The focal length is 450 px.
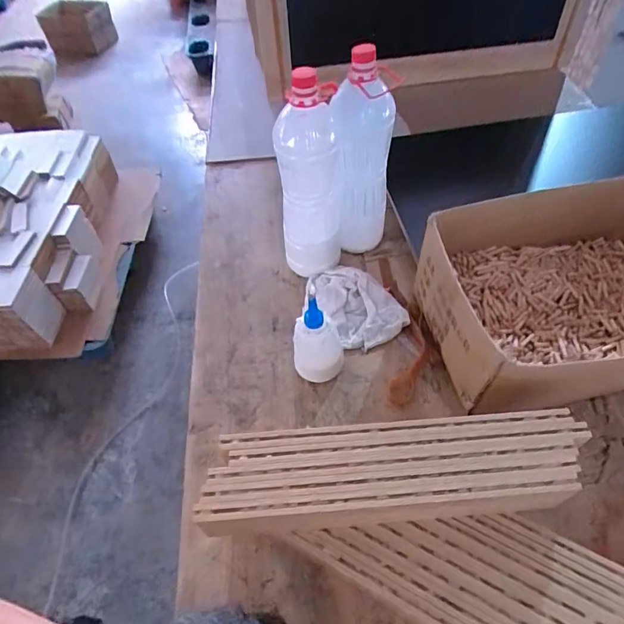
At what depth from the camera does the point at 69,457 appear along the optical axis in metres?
1.43

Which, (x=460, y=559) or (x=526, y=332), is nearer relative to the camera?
(x=460, y=559)

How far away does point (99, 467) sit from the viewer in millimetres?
1393

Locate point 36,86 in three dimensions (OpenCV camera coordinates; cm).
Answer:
(-144.4, -118.2, 233.8)

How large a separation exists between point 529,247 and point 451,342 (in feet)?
0.81

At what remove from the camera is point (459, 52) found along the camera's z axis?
1060 mm

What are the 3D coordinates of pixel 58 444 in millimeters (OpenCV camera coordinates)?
(-830, 434, 1463)

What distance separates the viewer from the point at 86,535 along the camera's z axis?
127.4 cm

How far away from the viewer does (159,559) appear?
1209 mm

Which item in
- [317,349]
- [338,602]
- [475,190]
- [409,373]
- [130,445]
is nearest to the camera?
[338,602]

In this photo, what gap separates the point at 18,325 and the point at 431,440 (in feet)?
4.54

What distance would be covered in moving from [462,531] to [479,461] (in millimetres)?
81

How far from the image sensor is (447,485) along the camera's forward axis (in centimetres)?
40.5

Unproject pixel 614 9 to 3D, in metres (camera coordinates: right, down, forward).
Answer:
(1.299, -1.297, 1.917)

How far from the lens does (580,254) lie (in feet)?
2.23

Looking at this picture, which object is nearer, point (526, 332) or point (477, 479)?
point (477, 479)

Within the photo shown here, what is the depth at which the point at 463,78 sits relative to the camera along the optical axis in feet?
3.71

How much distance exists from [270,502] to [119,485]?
1.16 m

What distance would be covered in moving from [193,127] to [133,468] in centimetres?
190.7

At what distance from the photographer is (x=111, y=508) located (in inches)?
52.04

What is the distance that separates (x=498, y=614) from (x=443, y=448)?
0.487ft

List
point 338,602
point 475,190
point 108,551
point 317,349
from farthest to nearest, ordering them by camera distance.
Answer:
point 108,551, point 475,190, point 317,349, point 338,602

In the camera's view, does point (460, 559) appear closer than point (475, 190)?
Yes
